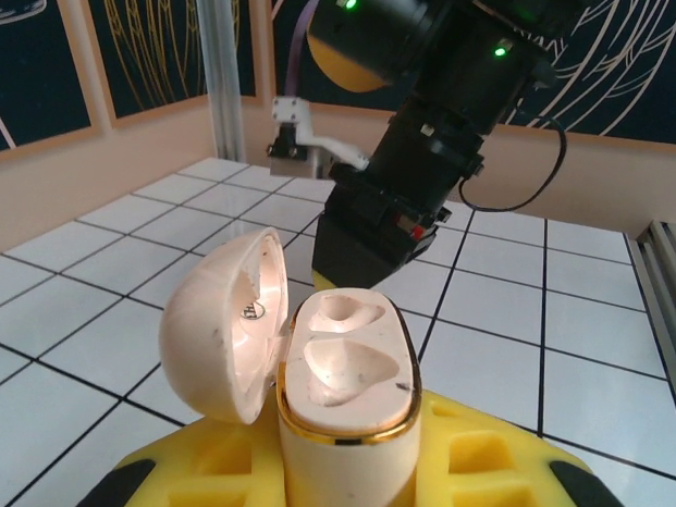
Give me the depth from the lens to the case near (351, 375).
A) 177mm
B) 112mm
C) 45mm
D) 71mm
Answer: D
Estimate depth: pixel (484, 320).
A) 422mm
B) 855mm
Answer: A
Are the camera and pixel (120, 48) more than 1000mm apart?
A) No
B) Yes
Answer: A
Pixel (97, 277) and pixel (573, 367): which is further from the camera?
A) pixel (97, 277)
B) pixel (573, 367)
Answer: A
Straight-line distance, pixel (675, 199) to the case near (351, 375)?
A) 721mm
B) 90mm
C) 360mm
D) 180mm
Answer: A
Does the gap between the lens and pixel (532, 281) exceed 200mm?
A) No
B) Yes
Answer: B
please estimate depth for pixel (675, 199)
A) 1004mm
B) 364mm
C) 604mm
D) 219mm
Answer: C
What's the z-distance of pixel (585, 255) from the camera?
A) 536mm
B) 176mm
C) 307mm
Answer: A
